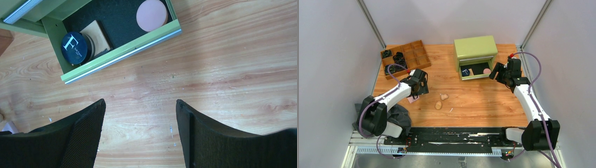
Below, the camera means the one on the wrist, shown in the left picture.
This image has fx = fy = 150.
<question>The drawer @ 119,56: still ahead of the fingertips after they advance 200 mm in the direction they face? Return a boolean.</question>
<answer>false</answer>
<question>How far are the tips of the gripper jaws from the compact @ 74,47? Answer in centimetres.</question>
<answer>around 21.8 cm</answer>
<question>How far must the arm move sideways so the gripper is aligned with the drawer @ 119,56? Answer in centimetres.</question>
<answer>4.1 cm left</answer>
